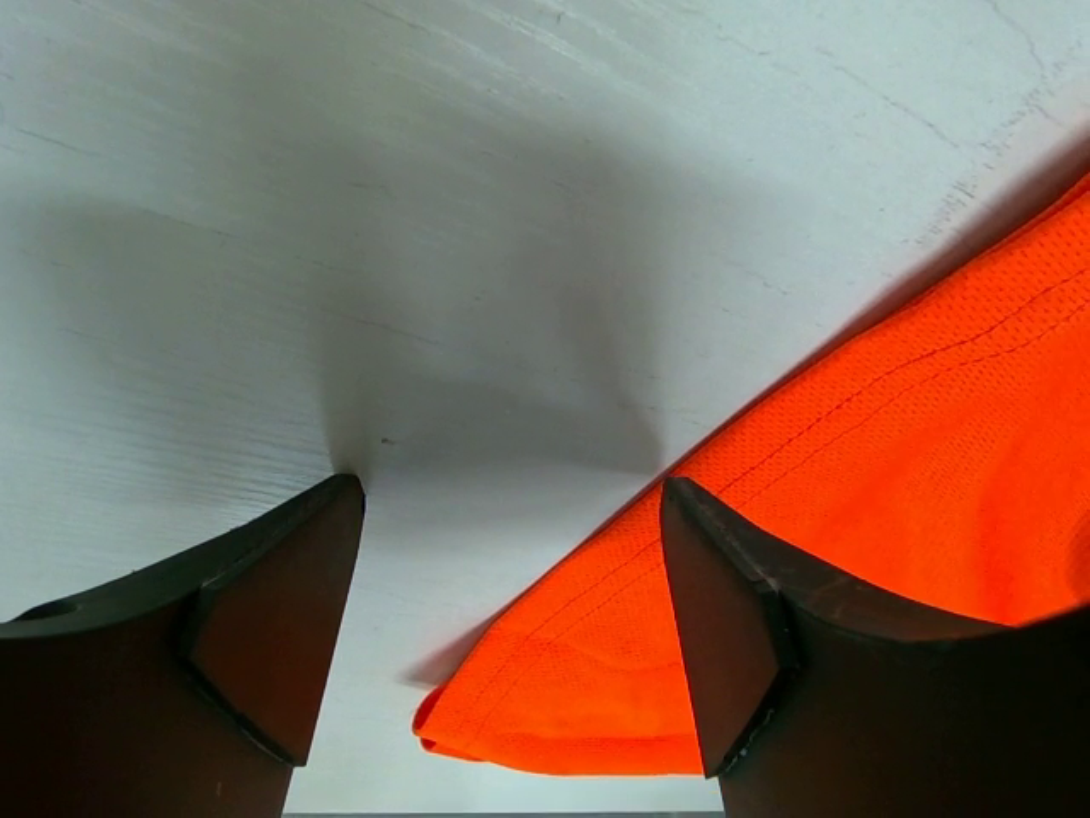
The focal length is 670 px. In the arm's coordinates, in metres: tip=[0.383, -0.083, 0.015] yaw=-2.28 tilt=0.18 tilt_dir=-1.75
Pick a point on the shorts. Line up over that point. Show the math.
Shorts: pixel (579, 684)
Spot straight below the gripper: (506, 476)
Offset right in the picture ≈ 0.019 m
Offset up in the picture ≈ -0.097 m
Picture right, in the arm's axes = (cos(yaw), sin(yaw)) = (cos(-2.28), sin(-2.28)) = (-0.651, -0.759)
Picture up, in the arm's axes = (-sin(yaw), cos(yaw)) = (0.759, -0.651)
Move = offset right × picture right + offset up × picture up = 0.019 × (-0.651, -0.759) + (-0.097) × (0.759, -0.651) = (-0.086, 0.049) m
Target = tip + move = (0.383, -0.083) + (-0.086, 0.049) = (0.297, -0.034) m
Length of the move = √((-0.086)² + 0.049²) = 0.099 m
Lined up to begin with (within 0.02 m)? 0.099 ≥ 0.02, so no
